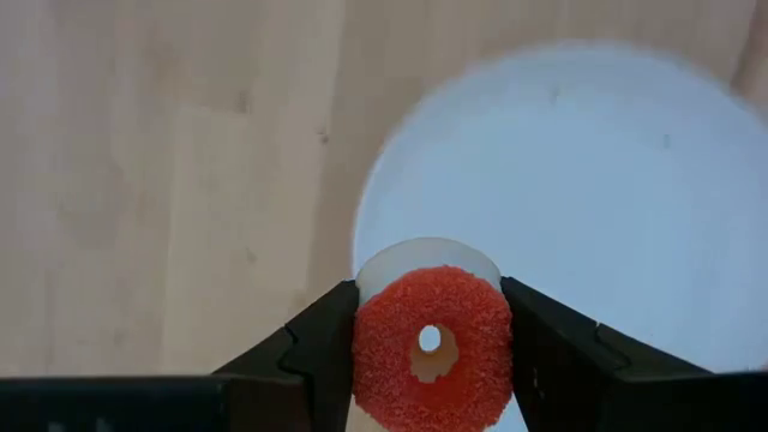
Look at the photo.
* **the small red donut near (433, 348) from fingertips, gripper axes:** 0.0 in to the right, 0.1 in down, 0.9 in back
